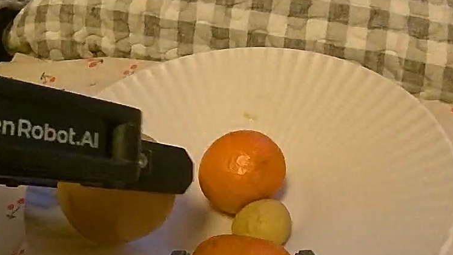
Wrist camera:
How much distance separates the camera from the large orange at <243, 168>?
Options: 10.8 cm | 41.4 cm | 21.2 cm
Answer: 21.2 cm
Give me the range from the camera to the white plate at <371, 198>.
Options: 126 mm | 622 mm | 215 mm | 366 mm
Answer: 215 mm
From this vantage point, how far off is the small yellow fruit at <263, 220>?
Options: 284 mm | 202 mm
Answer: 202 mm
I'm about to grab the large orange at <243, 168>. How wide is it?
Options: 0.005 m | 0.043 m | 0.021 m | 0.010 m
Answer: 0.043 m
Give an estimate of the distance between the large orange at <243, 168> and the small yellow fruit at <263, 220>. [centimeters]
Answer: 2.7 cm
